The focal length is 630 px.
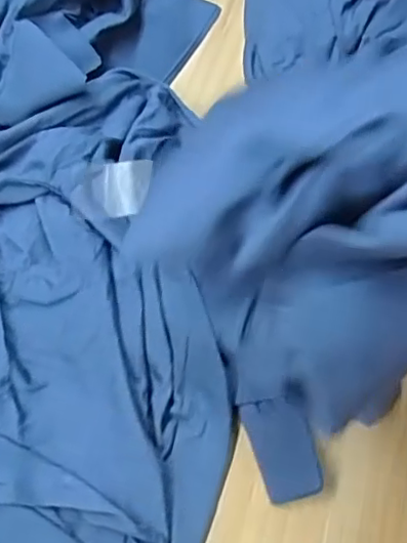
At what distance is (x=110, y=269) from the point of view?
0.50 m

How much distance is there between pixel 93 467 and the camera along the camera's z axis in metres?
0.48

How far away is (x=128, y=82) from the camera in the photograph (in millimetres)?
564

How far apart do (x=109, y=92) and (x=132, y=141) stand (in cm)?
5.4

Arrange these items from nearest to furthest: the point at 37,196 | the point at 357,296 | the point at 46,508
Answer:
the point at 357,296, the point at 46,508, the point at 37,196

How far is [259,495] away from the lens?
51.0 centimetres

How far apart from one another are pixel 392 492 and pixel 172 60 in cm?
43.6

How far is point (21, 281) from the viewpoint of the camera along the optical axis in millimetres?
497

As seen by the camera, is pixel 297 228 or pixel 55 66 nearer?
pixel 297 228

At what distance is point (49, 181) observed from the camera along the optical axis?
51.7cm

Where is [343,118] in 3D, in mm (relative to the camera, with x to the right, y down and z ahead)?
(59, -64, 260)

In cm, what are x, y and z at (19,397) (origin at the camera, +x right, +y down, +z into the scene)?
(-14.0, 9.4, 48.6)

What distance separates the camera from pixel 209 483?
0.49 meters

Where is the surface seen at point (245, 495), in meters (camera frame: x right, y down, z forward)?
(0.032, 0.170, 0.510)

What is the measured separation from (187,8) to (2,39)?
0.20 meters

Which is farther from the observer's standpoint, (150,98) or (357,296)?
(150,98)

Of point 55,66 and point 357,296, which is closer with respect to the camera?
point 357,296

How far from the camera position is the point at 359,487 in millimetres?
511

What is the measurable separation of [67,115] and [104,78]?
0.06 meters

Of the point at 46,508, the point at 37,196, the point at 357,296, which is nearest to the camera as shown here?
the point at 357,296

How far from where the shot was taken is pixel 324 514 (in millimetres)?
506
